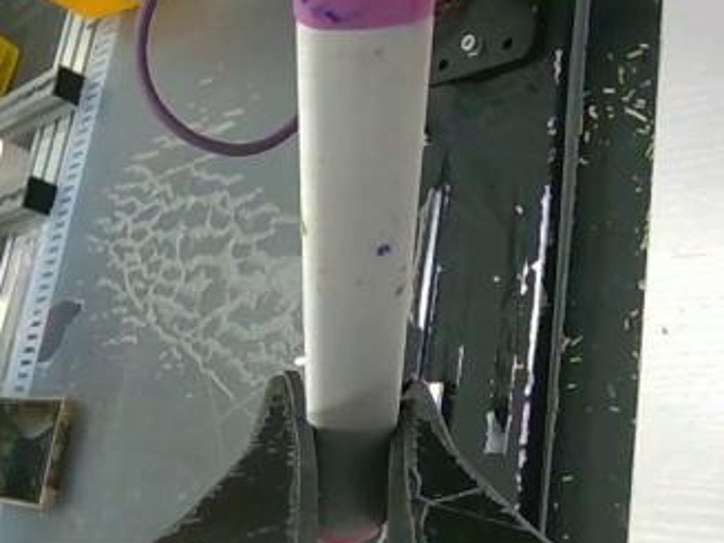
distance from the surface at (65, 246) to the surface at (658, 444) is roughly 538 mm
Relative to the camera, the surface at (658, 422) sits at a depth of 321 mm.
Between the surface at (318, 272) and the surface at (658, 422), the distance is 257 mm.
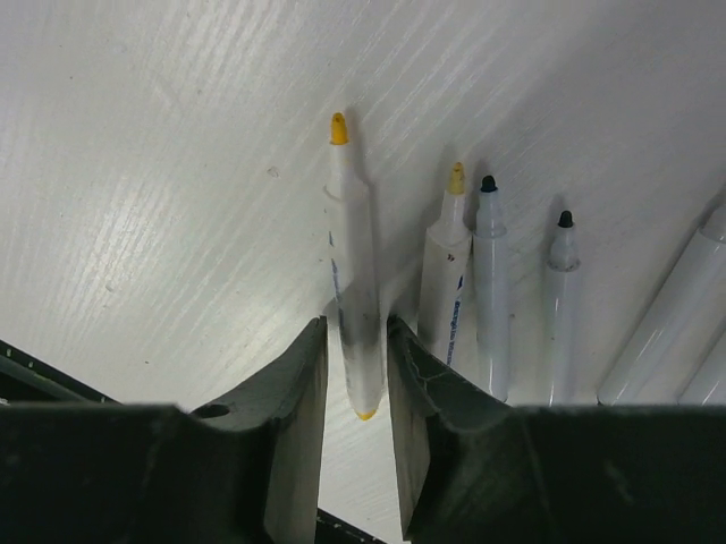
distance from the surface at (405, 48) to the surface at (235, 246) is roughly 77 mm
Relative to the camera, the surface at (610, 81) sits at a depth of 98 mm.
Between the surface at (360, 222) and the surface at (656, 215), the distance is 78 mm.
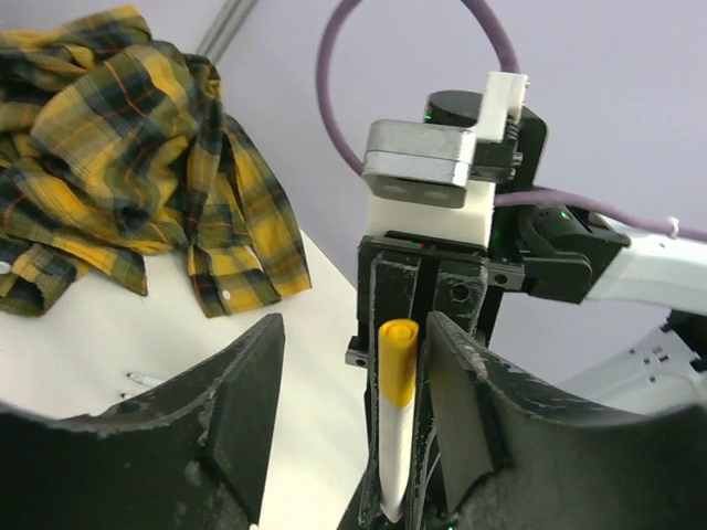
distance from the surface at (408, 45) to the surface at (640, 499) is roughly 769 mm
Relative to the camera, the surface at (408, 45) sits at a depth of 705 mm.
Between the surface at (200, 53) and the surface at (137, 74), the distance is 460 mm.
